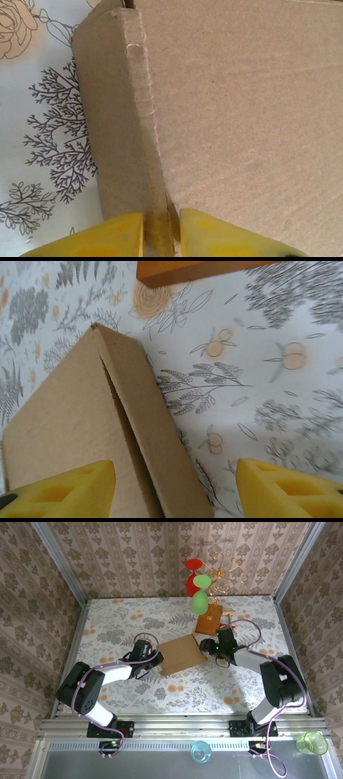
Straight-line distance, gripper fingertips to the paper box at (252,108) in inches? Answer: 2 in
